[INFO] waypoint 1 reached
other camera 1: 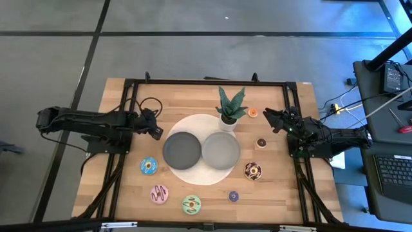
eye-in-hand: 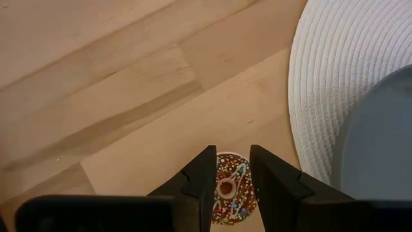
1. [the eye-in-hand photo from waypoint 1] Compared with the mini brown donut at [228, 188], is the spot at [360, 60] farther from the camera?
Yes
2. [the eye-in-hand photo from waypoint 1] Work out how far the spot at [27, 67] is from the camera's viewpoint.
6.0 inches
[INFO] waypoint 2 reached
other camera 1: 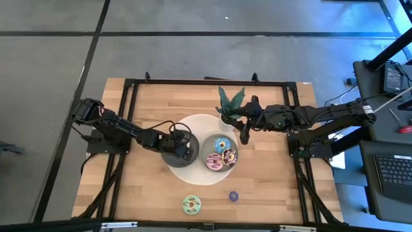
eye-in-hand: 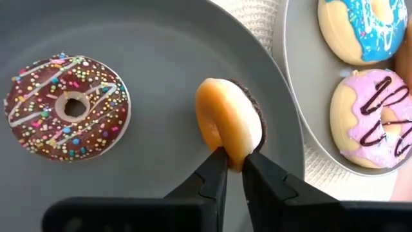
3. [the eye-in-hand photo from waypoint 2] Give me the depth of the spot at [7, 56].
3.8 inches
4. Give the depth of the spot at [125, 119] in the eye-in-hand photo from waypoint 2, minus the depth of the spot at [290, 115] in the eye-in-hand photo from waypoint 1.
-3.0 inches
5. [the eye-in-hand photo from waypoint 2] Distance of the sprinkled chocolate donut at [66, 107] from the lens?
3.9 inches
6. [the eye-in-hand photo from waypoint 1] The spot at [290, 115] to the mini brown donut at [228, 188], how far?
3.4 inches
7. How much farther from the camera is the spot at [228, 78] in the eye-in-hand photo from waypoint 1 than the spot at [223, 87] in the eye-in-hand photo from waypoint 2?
3.0 inches
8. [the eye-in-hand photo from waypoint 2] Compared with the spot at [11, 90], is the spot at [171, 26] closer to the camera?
No
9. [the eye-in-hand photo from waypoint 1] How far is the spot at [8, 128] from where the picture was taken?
5.7 inches
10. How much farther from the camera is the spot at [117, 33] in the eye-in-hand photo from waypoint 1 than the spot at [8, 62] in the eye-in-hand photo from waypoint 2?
2.8 inches
